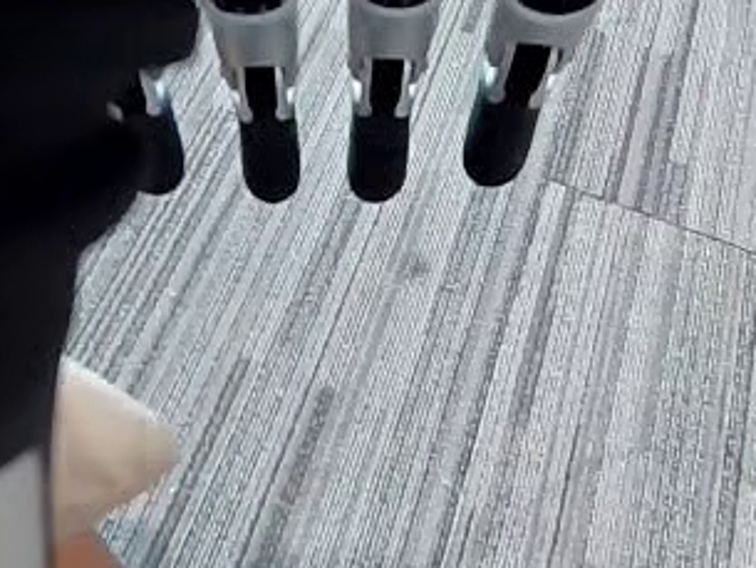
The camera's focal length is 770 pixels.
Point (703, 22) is 21.1 inches above the floor.
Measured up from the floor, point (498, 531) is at 0.0 inches.
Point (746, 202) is 20.7 inches above the floor.
